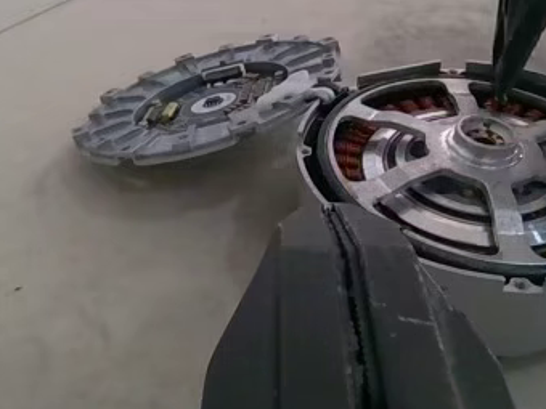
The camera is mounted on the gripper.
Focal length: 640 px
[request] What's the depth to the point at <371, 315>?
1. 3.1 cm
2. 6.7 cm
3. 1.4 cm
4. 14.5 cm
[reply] 2
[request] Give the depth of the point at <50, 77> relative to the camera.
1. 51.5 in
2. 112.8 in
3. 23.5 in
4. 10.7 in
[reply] 4
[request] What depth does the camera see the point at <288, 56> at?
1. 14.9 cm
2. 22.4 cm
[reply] 2
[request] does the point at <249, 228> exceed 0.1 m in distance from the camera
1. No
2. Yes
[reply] 2
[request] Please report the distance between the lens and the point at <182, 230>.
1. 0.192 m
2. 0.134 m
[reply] 1
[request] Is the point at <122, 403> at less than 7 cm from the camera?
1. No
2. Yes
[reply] 1
